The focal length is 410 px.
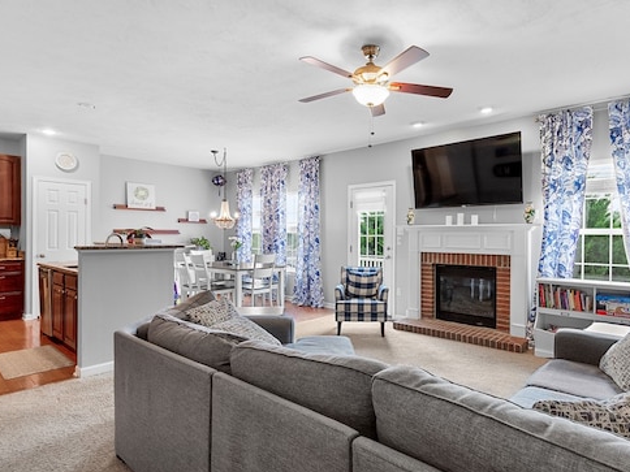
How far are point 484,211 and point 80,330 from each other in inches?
177

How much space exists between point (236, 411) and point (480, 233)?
4147 millimetres

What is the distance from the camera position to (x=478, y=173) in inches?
191

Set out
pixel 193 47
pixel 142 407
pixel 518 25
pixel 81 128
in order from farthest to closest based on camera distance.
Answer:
pixel 81 128
pixel 193 47
pixel 518 25
pixel 142 407

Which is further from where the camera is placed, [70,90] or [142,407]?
[70,90]

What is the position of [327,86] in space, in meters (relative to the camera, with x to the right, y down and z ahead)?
(0.13, -1.42, 3.86)

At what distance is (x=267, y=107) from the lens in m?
4.50

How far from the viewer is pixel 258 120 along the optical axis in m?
5.02

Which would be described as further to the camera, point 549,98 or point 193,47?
point 549,98

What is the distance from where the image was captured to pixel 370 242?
637 centimetres

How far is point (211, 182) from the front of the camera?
8.97 meters

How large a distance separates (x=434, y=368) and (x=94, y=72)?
4.01 m

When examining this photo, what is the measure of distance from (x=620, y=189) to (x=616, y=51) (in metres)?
1.52

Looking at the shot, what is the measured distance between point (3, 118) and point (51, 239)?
5.90ft

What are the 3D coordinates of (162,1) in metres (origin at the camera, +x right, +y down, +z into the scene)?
(-0.91, -1.41, 2.52)

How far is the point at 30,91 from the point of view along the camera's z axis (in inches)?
165

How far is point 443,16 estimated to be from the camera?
2.52 meters

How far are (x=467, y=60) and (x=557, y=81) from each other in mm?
1026

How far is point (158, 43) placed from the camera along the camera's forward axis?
3.07m

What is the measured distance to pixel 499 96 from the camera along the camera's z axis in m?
3.97

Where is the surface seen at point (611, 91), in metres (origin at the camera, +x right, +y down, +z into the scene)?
(2.84, -1.38, 3.69)

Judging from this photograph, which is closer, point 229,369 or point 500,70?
point 229,369

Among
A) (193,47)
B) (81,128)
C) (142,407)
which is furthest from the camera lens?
(81,128)
